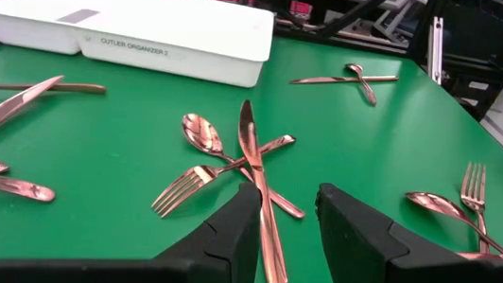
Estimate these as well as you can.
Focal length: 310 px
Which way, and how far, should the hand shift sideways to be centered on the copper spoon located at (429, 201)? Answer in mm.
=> right 144 mm
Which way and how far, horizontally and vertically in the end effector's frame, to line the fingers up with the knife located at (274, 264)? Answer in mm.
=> left 4 mm / down 97 mm
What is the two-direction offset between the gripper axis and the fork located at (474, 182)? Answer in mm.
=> right 229 mm / down 105 mm
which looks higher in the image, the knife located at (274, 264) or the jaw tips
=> the jaw tips
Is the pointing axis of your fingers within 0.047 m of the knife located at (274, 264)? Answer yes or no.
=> no
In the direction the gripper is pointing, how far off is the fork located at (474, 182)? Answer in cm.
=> 21.8 cm
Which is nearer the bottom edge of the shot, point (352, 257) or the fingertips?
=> point (352, 257)
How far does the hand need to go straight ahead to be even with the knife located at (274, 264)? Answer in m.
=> 0.076 m
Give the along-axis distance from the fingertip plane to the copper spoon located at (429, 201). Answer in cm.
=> 15.5 cm
